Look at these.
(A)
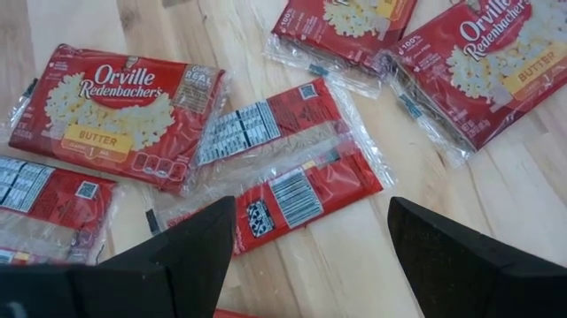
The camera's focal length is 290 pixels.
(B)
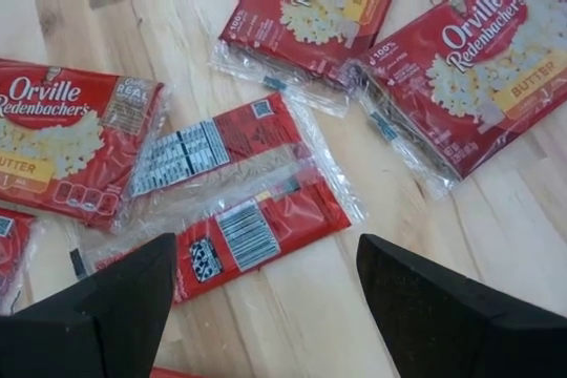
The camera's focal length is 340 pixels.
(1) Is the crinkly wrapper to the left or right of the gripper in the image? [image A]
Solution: left
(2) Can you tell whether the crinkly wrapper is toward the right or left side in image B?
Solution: left
